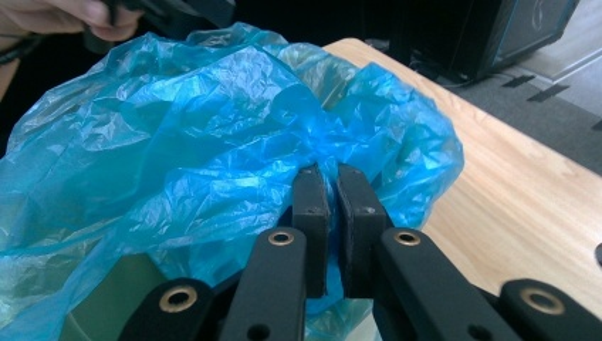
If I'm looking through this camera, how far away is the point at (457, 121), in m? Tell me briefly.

The point at (457, 121) sits 0.44 m from the camera.

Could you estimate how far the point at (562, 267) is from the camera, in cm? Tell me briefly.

The camera sees the point at (562, 267) at a depth of 29 cm.

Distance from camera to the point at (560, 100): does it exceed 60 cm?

yes

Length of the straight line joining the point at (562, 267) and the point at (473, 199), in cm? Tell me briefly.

The estimated distance from the point at (473, 199) to the point at (562, 267) is 10 cm.

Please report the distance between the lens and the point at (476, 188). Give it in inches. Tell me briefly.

The camera is separated from the point at (476, 188) by 14 in.

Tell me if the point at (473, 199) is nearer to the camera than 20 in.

yes

